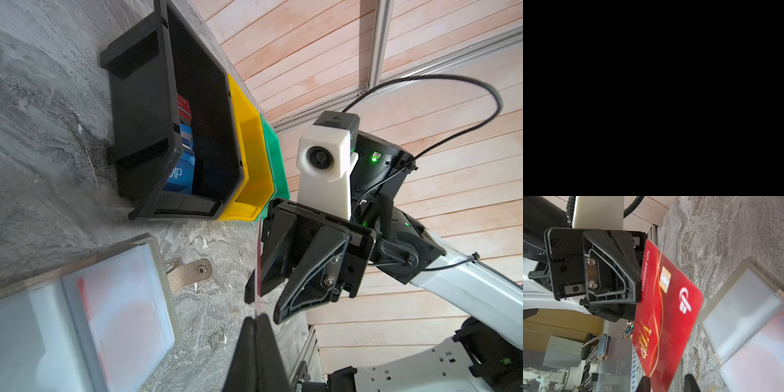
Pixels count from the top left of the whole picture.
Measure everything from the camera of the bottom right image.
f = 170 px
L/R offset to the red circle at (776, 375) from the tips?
Right 9.5 centimetres

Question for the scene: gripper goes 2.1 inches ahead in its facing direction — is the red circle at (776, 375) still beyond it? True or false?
False

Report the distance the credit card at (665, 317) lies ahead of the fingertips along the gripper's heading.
1.2 centimetres

